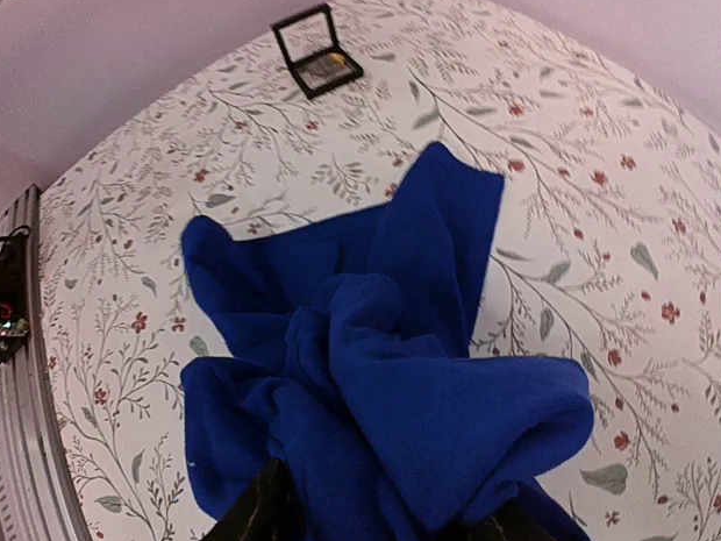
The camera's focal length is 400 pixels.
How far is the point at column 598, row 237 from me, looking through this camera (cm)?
26.3 cm

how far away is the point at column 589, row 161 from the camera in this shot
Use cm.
29.7 cm

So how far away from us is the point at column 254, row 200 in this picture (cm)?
34.7 cm

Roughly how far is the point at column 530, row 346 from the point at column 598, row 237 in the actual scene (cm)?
10.4 cm

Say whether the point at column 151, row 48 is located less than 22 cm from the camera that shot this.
no

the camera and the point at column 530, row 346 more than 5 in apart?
yes

